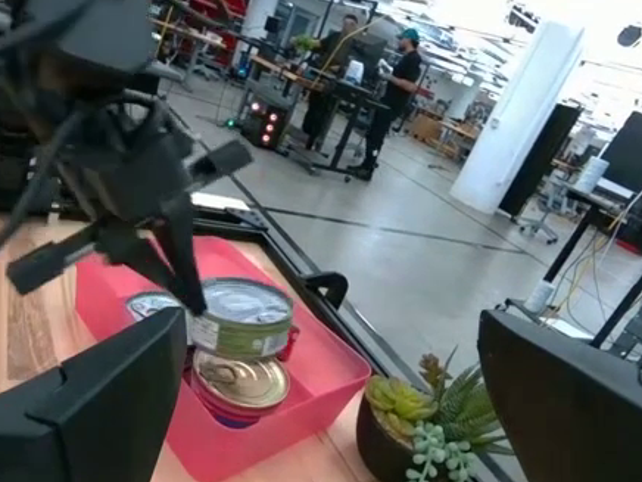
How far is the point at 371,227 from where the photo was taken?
4.112 m

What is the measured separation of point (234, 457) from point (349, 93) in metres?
4.656

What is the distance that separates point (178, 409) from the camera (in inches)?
13.46

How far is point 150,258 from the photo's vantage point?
0.318 meters

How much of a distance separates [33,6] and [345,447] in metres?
0.406

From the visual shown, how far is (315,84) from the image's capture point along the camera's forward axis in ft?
15.797

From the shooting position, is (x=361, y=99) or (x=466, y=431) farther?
(x=361, y=99)

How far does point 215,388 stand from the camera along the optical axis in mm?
381

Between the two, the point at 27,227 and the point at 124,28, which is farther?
the point at 27,227

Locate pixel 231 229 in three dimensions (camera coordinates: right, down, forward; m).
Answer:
(-0.138, -0.018, 0.735)

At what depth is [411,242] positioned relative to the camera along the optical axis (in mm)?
4196

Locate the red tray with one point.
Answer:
[317,385]

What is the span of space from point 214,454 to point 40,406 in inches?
11.75

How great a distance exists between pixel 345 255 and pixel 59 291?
9.465 ft

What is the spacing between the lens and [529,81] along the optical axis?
5268 millimetres

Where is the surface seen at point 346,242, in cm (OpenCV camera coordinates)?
(18.5, 1.1, 357.5)

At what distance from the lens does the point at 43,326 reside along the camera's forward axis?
0.415 m
